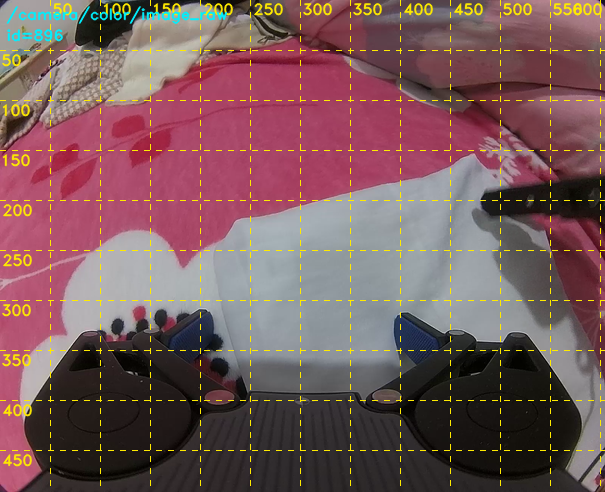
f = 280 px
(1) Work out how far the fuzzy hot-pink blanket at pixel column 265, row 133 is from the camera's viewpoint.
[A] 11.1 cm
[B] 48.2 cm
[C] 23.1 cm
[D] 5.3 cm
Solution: C
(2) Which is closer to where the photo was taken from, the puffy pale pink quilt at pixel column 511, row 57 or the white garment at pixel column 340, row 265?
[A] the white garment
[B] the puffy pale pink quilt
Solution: A
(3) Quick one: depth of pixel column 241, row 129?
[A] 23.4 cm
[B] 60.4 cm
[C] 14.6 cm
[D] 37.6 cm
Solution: A
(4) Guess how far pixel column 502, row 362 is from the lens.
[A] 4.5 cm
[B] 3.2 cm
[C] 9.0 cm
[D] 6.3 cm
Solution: D
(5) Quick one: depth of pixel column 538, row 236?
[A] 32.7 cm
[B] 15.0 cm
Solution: B
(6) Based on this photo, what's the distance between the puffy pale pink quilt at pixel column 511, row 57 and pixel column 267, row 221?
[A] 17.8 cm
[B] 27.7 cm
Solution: B
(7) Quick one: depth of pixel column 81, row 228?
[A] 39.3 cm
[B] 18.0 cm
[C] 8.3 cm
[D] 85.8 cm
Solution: B
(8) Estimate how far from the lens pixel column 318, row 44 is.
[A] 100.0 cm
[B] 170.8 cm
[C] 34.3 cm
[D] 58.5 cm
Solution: C
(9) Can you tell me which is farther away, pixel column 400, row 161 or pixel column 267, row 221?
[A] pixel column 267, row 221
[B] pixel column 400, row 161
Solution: B
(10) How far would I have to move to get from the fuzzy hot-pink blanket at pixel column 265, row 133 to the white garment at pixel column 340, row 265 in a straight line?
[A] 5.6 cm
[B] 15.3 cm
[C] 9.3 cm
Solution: B
